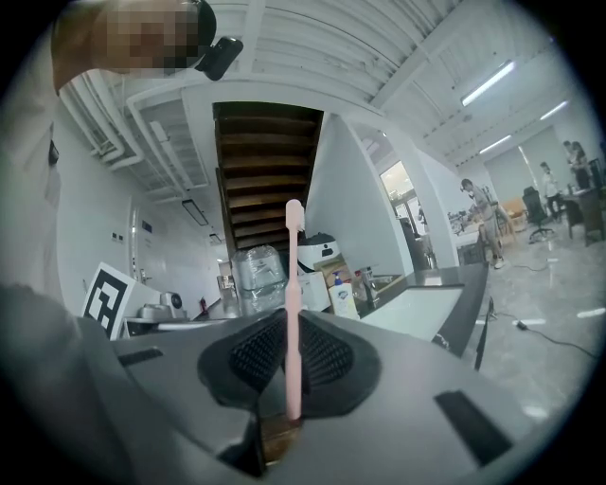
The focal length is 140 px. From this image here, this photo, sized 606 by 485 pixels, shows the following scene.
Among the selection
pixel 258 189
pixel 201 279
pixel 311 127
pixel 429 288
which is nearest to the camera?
pixel 429 288

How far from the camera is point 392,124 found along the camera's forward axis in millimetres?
1444

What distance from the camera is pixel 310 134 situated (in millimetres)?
1570

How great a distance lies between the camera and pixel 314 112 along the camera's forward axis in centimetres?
132.0

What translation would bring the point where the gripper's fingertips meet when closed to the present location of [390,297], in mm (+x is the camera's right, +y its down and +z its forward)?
(434, 207, 473)

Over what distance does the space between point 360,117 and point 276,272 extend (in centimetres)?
213.4

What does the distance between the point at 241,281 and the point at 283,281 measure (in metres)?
0.440

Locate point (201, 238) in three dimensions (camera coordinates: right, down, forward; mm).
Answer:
(-3072, -131, 3974)

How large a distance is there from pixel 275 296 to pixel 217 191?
211.8 cm

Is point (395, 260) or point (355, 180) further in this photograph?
point (355, 180)

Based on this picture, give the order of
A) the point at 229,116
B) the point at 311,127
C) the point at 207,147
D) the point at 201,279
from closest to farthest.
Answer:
the point at 229,116 → the point at 207,147 → the point at 311,127 → the point at 201,279

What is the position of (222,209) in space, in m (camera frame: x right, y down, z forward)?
(-1.355, -0.579, 2.334)

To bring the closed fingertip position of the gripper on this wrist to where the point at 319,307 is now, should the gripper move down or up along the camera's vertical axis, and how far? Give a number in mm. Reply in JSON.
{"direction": "down", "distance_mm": 499}

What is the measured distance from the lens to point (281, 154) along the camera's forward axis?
1.681 m

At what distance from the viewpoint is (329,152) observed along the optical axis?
160.7cm

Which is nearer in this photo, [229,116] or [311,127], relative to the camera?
[229,116]

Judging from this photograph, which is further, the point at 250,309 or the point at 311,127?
the point at 311,127

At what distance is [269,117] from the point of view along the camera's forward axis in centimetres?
123.4

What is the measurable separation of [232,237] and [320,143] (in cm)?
186.7

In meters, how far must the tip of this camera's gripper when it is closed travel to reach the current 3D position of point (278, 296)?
1.440

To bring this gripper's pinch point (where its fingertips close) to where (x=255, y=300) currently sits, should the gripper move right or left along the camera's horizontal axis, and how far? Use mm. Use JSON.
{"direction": "left", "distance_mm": 439}

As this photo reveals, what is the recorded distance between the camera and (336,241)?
1.790 m

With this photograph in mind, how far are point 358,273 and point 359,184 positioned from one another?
2.992 feet

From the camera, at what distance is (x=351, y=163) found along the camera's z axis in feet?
4.441

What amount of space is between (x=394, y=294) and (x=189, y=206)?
3.011 m

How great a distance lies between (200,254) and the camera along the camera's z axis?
3686 millimetres

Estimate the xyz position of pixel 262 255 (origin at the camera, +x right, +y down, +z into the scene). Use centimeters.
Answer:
(-38.8, 13.7, 148.6)
